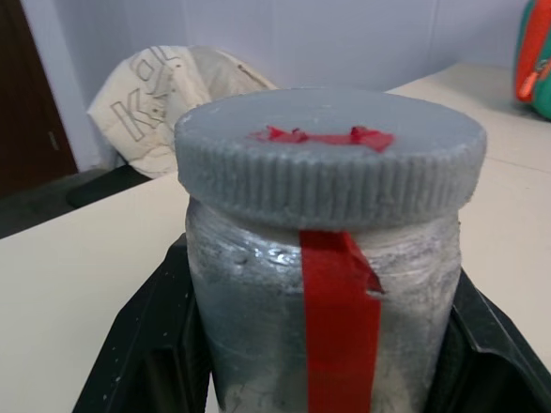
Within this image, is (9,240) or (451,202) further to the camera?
(9,240)

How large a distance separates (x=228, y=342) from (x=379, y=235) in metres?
0.030

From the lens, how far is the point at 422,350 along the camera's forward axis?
59mm

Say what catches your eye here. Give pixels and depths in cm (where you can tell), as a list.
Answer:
- grey ribbed lid (332, 164)
- jar (258, 333): 5.7 cm

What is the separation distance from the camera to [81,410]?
53 mm

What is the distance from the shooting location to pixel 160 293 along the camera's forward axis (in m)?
0.065

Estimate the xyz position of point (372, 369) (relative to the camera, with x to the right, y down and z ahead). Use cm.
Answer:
(1.5, 2.5, 5.7)

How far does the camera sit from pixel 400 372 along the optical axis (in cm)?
5.8

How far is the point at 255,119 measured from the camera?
0.065 metres

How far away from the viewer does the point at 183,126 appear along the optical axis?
0.202 feet

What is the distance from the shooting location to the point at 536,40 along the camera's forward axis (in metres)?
0.378

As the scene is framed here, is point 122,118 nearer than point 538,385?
No

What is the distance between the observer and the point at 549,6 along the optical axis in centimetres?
36.4

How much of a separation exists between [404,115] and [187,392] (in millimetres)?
61

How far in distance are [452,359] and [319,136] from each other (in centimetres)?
4.3

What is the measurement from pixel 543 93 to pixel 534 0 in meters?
0.095

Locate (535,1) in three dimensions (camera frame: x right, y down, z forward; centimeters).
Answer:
(26.5, -20.9, 37.3)

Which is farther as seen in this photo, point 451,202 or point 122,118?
point 122,118
